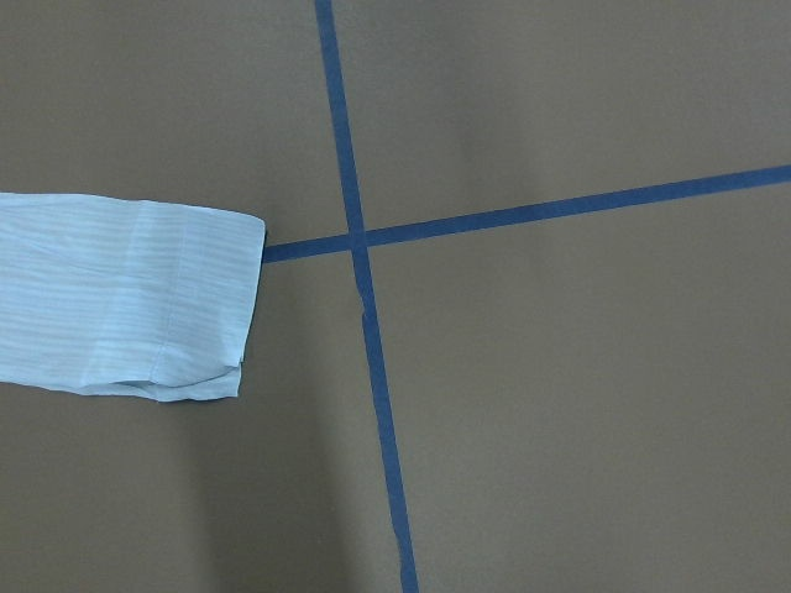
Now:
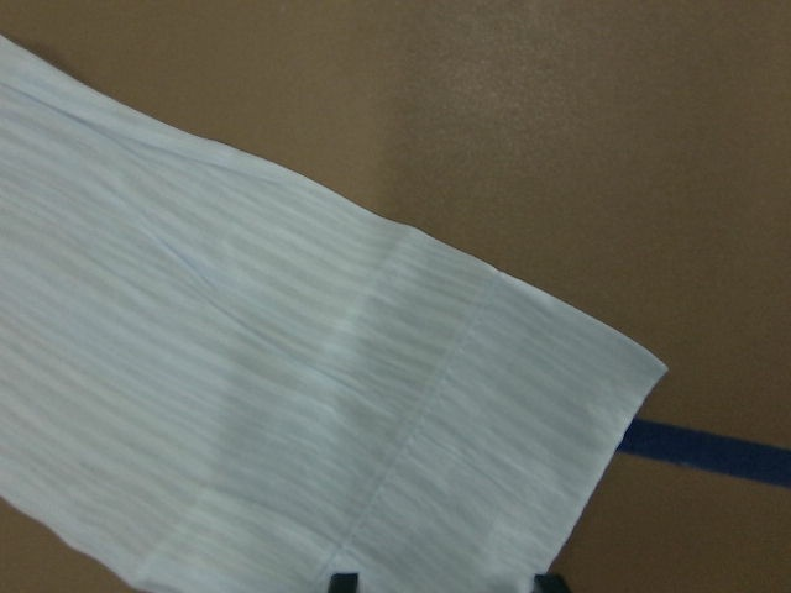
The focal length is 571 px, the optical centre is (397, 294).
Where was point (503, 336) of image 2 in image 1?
[198, 233]
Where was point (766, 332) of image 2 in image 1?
[303, 192]
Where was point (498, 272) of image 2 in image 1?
[187, 206]
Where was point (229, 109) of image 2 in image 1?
[46, 178]
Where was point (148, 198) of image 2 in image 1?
[25, 229]
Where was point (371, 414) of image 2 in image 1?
[156, 285]
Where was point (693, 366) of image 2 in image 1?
[278, 216]
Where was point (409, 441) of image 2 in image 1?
[176, 290]
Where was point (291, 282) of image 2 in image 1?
[101, 243]
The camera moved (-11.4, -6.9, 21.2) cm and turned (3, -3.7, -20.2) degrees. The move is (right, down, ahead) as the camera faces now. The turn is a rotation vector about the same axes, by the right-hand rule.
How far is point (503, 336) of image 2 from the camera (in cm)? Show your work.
Same point in image 1: (198, 233)
Lens distortion: small
Without the rotation = (198, 233) rotated by (-3, 3.7, 20.2) degrees = (266, 206)
Parallax in x = 266 - 503 = -237 px
Pixels from centre = 266 - 397 = -131 px
Depth = (focal length · move right - pixels from centre · move ahead) / parallax = (571 · (-11.4) - (-131) · 21.2) / (-237) = (-6509.4 - (-2777.2)) / (-237) = -3732.2 / (-237) = 15.7 cm
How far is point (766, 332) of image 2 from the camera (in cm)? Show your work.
Same point in image 1: (303, 192)
Lens distortion: small
Without the rotation = (303, 192) rotated by (-3, 3.7, 20.2) degrees = (376, 203)
Parallax in x = 376 - 766 = -390 px
Pixels from centre = 376 - 397 = -21 px
Depth = (focal length · move right - pixels from centre · move ahead) / parallax = (571 · (-11.4) - (-21) · 21.2) / (-390) = (-6509.4 - (-445.2)) / (-390) = -6064.2 / (-390) = 15.5 cm
